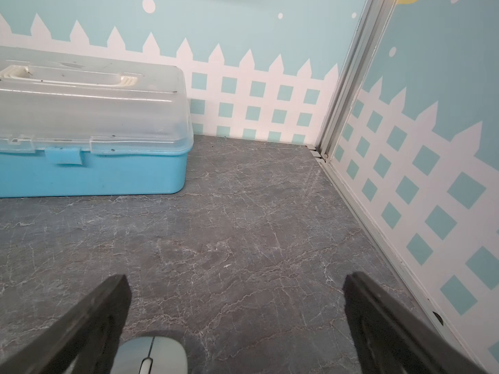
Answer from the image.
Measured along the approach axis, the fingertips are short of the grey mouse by 0.024 m.
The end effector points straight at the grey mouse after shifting 0.062 m left and 0.096 m down.
